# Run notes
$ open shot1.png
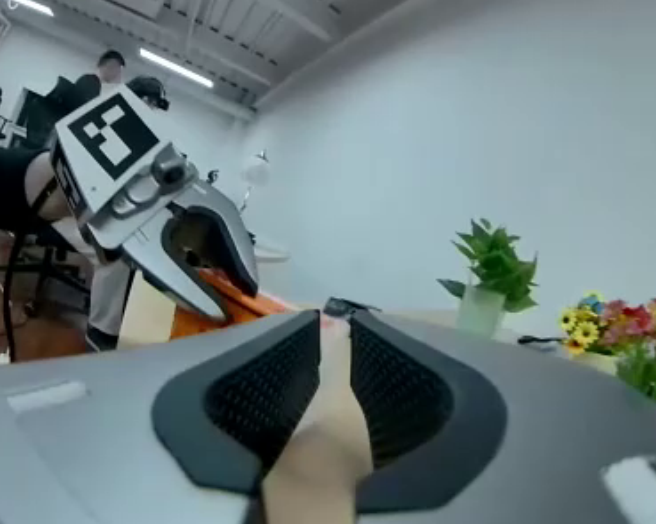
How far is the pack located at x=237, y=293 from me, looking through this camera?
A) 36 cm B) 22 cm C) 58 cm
B
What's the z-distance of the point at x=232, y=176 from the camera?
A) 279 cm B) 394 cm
B
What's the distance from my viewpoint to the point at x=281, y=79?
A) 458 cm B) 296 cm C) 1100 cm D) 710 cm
B
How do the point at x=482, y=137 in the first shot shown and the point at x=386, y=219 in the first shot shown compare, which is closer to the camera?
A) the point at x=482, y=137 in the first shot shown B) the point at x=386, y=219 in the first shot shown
A
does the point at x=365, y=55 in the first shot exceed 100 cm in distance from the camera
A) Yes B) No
A
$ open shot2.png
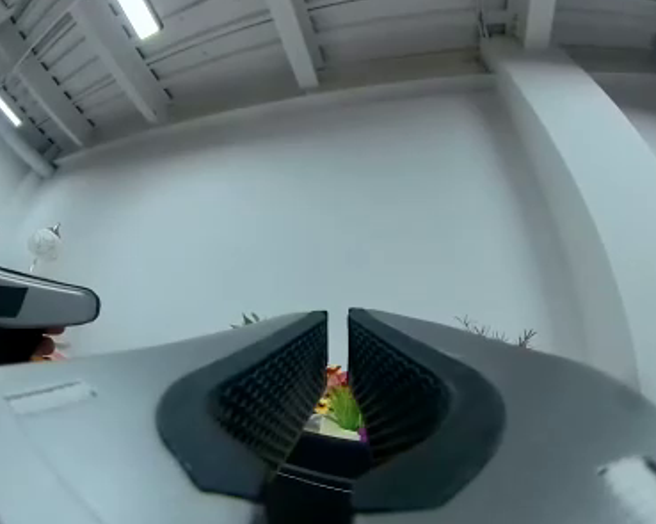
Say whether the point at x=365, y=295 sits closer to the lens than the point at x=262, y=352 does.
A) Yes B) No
B
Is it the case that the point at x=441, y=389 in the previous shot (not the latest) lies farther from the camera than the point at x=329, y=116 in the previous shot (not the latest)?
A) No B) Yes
A
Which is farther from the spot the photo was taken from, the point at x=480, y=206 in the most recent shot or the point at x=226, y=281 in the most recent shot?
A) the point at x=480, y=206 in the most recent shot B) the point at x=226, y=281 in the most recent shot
B
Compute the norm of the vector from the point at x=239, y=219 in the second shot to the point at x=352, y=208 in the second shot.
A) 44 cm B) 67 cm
B
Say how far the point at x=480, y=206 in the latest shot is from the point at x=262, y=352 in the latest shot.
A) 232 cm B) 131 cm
B
